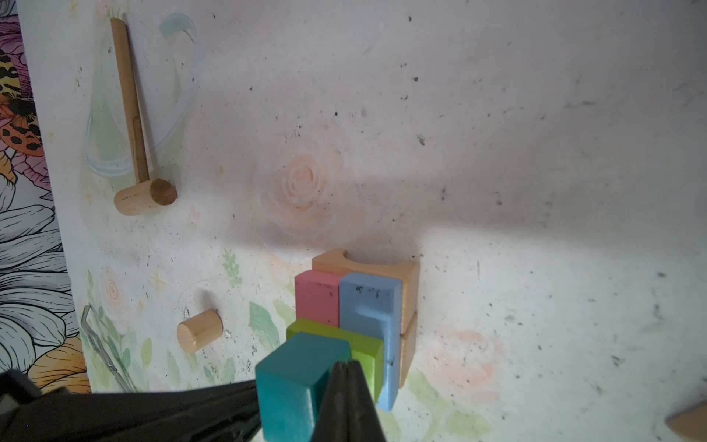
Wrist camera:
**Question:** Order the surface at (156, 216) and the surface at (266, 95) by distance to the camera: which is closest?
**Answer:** the surface at (266, 95)

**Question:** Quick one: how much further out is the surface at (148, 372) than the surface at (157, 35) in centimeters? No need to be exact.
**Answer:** 12 cm

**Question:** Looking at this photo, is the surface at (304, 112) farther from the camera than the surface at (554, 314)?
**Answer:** yep

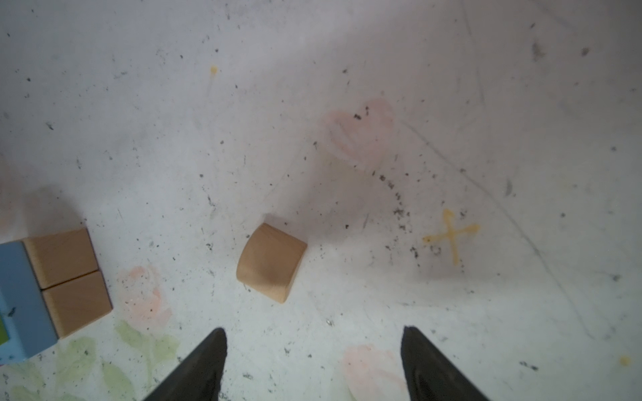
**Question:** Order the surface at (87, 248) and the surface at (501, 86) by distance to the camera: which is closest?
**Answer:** the surface at (501, 86)

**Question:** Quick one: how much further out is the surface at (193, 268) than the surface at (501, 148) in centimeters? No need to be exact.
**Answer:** 4 cm

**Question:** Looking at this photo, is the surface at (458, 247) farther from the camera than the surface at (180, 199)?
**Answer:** nope

